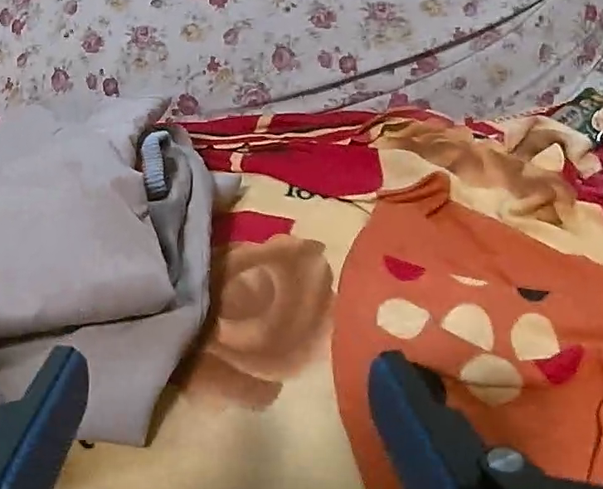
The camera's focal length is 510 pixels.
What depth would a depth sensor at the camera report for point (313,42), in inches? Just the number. 19.5
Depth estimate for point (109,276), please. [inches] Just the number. 9.8
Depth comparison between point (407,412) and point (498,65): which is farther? point (498,65)
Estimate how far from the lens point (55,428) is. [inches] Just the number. 3.3
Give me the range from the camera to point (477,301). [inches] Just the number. 10.9
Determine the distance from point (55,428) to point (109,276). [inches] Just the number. 6.9
